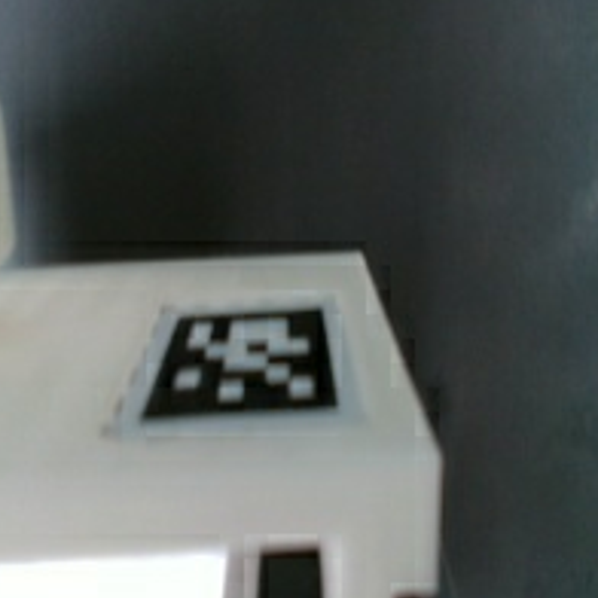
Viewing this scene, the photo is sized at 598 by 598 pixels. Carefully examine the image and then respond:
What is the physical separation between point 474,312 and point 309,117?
0.051 meters

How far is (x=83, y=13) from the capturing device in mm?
111

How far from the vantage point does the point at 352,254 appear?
120 millimetres

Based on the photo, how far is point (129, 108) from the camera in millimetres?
115

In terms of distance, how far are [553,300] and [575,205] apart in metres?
0.014

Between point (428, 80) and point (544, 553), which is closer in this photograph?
point (428, 80)

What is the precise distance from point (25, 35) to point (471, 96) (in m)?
0.105

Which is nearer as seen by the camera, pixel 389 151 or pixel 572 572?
pixel 389 151

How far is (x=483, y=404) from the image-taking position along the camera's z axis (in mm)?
129

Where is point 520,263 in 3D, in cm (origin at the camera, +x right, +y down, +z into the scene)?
(5.6, -0.5, 12.4)

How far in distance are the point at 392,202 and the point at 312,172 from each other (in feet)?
0.067

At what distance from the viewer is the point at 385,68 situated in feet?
0.378

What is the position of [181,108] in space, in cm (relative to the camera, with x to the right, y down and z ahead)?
(-2.8, -2.6, 11.5)

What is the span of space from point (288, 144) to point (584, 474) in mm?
96

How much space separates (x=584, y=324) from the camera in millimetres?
127

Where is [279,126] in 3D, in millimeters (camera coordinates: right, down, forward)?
(-5, -23, 116)

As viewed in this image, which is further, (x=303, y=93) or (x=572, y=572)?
(x=572, y=572)

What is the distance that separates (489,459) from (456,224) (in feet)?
0.127

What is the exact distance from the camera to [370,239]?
0.121 metres

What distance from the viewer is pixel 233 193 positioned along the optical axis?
0.118 m

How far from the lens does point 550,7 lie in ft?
0.375
